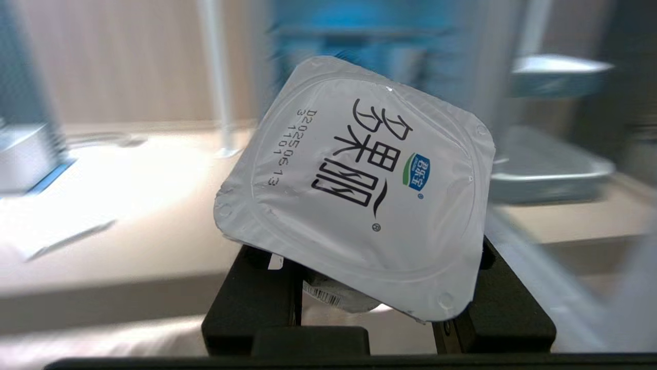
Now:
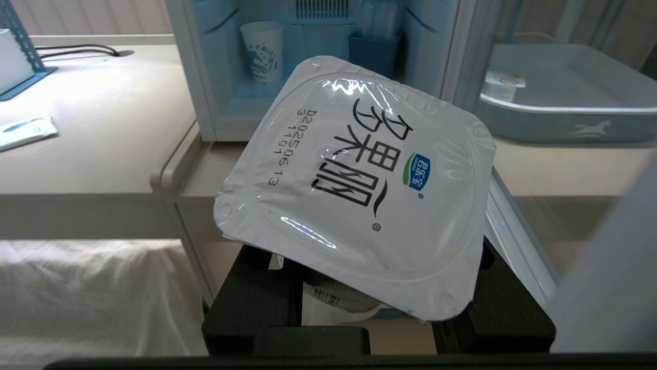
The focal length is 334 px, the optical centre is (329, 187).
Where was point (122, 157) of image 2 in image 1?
[190, 239]
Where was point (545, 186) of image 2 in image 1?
[545, 238]
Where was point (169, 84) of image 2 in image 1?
[198, 169]
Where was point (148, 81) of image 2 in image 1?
[176, 167]
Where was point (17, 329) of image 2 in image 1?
out of view
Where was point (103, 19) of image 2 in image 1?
[116, 110]
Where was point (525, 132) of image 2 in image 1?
[515, 197]
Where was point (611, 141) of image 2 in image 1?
[574, 200]
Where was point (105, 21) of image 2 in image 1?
[117, 112]
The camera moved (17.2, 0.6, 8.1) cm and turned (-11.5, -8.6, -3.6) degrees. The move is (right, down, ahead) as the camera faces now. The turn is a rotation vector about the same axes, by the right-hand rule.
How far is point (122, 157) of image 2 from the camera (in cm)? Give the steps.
In image 1: (190, 239)
Lens distortion: small
With the camera's turn undone = (190, 239) rotated by (11.5, 8.6, 3.6) degrees = (246, 164)
Shift in x = 246 - 122 = 124 px
Pixels from centre = 246 - 329 = -83 px
Depth = (focal length × move right - pixels from centre × move ahead) / shift = (334 × 17.2 - (-83) × 8.1) / 124 = (5744.8 - (-672.3)) / 124 = 6417.1 / 124 = 51.8 cm
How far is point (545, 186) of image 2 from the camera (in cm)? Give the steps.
In image 1: (545, 238)
Lens distortion: small
With the camera's turn undone = (545, 238) rotated by (11.5, 8.6, 3.6) degrees = (618, 189)
Shift in x = 618 - 545 = 73 px
Pixels from centre = 618 - 329 = 289 px
Depth = (focal length × move right - pixels from centre × move ahead) / shift = (334 × 17.2 - 289 × 8.1) / 73 = (5744.8 - 2340.9) / 73 = 3403.9 / 73 = 46.6 cm
